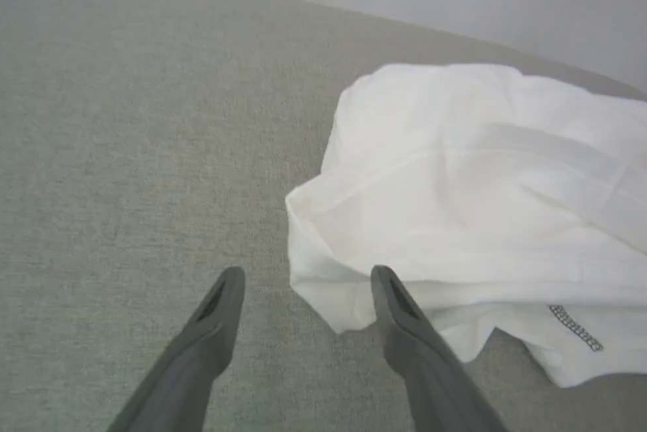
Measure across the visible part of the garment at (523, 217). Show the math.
Real size ~ 14.8 cm
Opposite edges: (497, 327), (557, 81)
Size in the image = sqrt((557 - 497)**2 + (327 - 81)**2) = 253 px
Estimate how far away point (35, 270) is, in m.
0.15
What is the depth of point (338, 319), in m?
0.15
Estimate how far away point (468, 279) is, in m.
0.14
